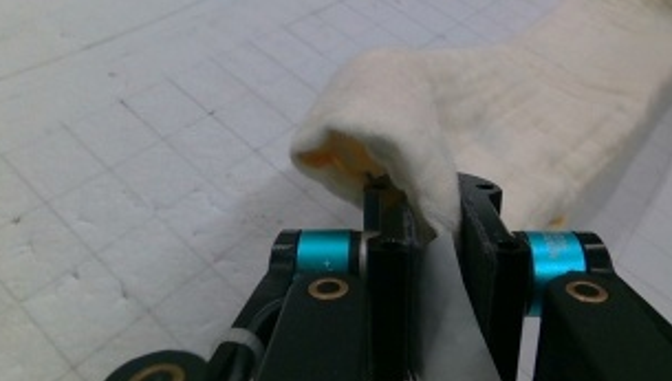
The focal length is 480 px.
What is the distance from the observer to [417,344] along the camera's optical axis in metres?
0.088

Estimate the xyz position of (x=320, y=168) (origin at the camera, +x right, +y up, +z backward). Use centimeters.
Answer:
(-0.4, 0.6, -12.8)

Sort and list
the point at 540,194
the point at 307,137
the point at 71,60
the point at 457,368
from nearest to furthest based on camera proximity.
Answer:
the point at 457,368 → the point at 307,137 → the point at 540,194 → the point at 71,60

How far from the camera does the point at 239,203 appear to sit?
15.6 cm

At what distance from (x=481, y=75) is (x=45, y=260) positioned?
16.3cm

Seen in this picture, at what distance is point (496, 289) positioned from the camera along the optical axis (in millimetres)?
78

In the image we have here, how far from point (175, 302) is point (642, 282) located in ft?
0.500

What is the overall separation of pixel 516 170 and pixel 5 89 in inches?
7.11

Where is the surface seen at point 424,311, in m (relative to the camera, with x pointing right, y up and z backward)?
(0.017, -0.023, -0.090)

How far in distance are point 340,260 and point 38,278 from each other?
0.094 metres

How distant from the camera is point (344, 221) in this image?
0.517ft

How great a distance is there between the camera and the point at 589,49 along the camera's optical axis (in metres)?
0.221

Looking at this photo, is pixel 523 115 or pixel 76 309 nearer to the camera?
pixel 76 309

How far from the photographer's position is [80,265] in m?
0.137

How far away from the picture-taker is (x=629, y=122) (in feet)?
0.628

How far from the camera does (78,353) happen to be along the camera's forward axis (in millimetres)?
123

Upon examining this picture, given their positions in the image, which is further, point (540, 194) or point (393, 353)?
point (540, 194)

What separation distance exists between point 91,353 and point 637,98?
22.6 cm

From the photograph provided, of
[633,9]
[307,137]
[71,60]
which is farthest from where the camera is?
[633,9]

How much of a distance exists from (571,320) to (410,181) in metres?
0.049

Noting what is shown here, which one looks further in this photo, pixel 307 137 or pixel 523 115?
pixel 523 115

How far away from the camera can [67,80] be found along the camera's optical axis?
0.180 meters

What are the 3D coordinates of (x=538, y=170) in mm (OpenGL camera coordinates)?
(75, 7, -171)
